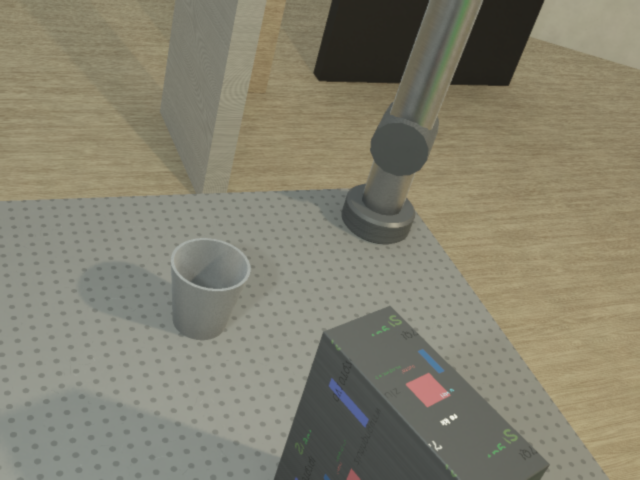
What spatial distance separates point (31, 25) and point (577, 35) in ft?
8.251

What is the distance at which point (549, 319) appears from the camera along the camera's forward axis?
2359 mm

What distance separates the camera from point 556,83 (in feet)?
12.131

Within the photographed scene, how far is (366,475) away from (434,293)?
1.448ft

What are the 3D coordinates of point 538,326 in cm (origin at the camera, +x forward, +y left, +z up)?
(232.2, -60.8, -24.1)

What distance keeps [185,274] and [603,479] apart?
47.8cm

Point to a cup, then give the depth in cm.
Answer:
[211, 271], 88.8 cm

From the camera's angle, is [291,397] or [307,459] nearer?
[307,459]

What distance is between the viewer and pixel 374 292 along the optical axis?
996mm

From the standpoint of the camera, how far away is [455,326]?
38.68 inches

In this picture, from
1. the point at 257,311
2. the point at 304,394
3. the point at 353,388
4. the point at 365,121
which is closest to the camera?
the point at 353,388

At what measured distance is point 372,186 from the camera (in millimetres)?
1052

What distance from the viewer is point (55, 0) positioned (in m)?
3.174

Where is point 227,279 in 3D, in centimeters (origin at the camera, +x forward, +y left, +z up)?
(88.5, 9.8, -4.2)

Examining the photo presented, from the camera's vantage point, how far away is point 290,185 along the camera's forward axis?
2575 mm

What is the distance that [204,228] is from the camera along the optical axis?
39.93 inches

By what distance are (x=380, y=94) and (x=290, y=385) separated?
247.4cm

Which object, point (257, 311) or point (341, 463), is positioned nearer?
point (341, 463)
